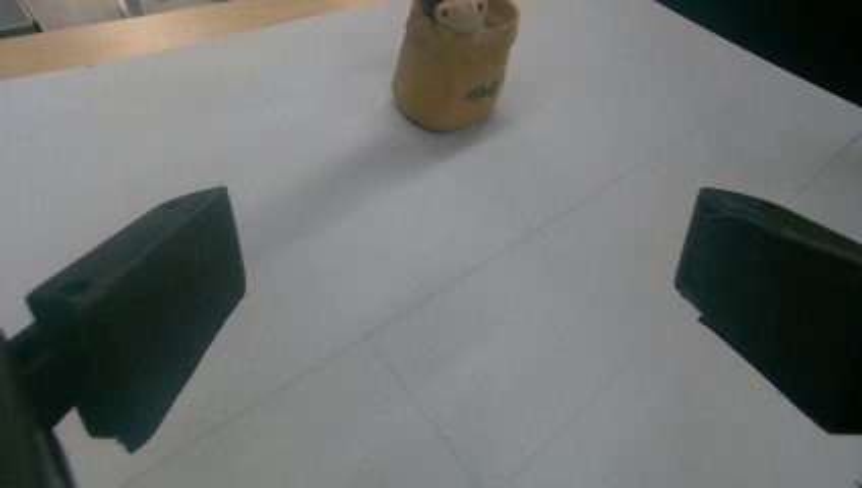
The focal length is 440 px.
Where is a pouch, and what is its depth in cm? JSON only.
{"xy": [454, 68], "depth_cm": 29.1}
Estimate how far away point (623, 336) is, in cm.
24.8
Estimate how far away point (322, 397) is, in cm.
20.4
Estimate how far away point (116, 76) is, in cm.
32.2
